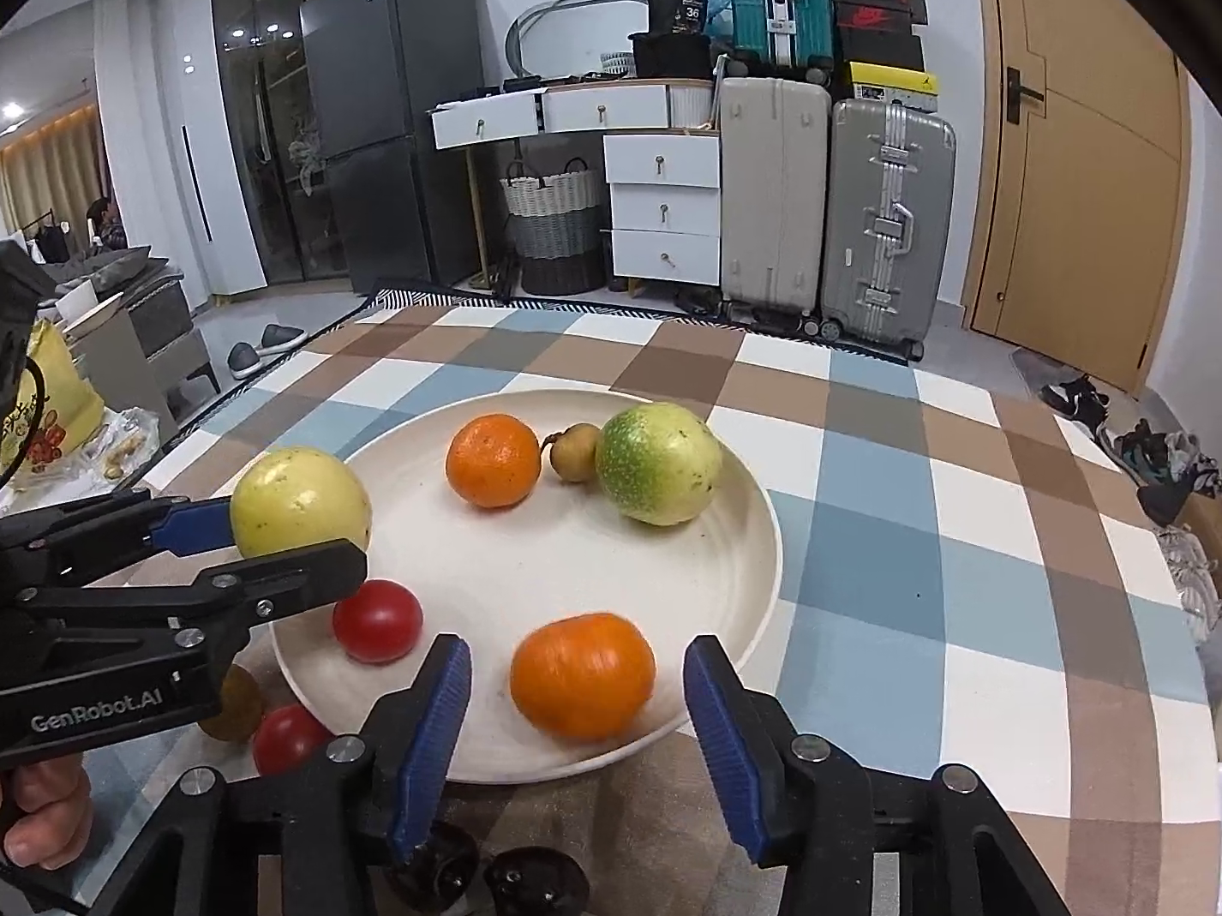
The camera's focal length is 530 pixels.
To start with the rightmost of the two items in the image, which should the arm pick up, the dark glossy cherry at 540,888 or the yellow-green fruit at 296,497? The dark glossy cherry.
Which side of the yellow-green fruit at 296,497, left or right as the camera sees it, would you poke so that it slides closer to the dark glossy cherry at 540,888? Left.
